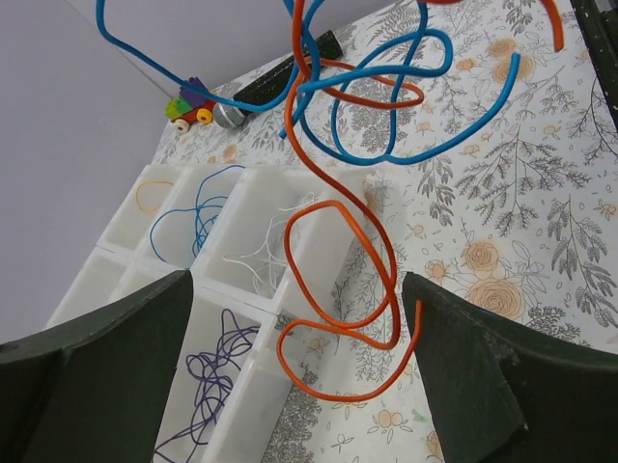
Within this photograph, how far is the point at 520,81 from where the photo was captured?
387 mm

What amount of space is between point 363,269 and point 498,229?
128 millimetres

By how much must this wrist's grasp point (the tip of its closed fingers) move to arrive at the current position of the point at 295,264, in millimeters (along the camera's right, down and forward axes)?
(-3, 7, 174)

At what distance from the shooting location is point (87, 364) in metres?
0.073

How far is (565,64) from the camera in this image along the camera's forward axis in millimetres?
370

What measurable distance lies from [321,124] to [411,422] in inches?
15.18

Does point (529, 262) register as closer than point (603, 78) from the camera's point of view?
Yes

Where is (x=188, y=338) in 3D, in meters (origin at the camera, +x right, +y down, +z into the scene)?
(-0.113, 0.104, 0.379)

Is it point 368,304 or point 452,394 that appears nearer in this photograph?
point 452,394

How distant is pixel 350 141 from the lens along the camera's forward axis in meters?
0.480

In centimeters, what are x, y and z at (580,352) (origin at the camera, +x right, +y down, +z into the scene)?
(5.5, 2.3, 7.4)

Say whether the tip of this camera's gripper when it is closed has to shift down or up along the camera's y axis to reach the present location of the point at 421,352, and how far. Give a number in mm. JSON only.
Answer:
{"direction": "down", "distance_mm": 19}

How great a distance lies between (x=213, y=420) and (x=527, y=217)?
350mm

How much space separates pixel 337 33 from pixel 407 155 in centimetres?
32.7

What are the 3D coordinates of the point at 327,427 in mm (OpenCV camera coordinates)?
(23, 165, 323)

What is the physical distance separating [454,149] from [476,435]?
355 millimetres

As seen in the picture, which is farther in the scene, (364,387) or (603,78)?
(603,78)

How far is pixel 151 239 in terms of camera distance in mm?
459

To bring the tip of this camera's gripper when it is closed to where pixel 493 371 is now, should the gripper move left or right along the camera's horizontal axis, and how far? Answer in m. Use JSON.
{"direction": "right", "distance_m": 0.041}

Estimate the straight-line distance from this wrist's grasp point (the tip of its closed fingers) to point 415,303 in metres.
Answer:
0.046

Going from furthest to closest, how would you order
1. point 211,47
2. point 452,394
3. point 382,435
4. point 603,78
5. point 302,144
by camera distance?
point 211,47 > point 302,144 > point 603,78 > point 382,435 > point 452,394

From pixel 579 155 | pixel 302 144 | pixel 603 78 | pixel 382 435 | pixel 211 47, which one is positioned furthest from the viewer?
pixel 211 47

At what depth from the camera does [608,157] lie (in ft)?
1.007

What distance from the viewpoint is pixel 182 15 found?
2.263 ft

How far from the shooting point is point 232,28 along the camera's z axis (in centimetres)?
69.9

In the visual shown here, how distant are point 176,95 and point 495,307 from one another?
2.643 ft

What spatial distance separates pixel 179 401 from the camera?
14.94 inches
